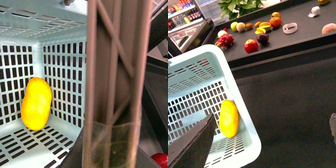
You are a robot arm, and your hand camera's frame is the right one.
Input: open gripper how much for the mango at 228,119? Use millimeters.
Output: It's about 61 millimeters across.
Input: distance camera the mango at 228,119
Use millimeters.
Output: Depth: 434 millimeters.
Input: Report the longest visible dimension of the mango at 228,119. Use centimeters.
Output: It's 11.8 centimeters long.
